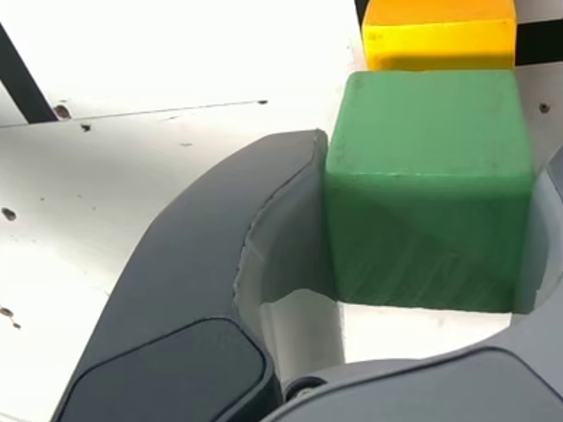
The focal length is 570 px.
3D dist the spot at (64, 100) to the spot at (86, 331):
21 centimeters.
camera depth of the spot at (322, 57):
24 centimeters.
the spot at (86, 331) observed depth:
44 centimeters.
